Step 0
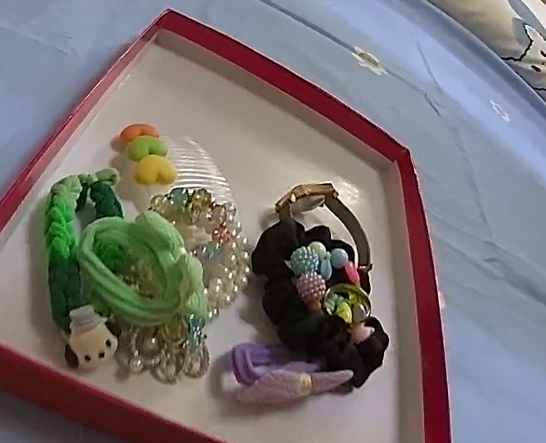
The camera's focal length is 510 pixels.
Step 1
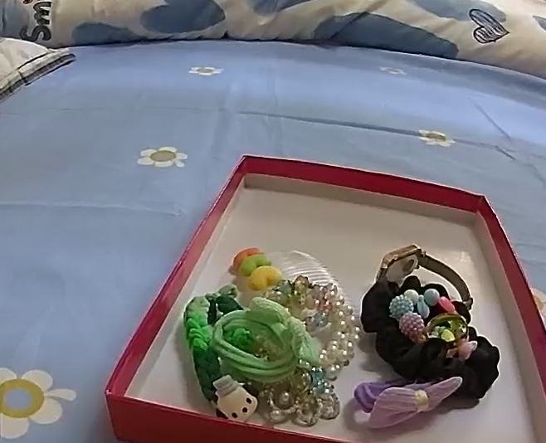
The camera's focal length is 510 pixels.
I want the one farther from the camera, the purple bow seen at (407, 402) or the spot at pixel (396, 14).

I think the spot at pixel (396, 14).

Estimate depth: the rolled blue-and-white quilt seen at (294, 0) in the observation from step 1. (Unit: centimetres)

Close to 91.5 cm.

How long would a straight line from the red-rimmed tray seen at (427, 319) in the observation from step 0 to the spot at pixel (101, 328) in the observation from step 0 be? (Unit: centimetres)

Just about 17.9 cm.

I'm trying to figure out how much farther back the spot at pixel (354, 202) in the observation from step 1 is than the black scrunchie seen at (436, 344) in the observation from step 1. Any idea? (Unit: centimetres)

The gap is 18.9 cm.

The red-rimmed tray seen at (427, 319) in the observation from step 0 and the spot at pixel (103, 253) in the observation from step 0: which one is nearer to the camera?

The spot at pixel (103, 253) in the observation from step 0 is closer.

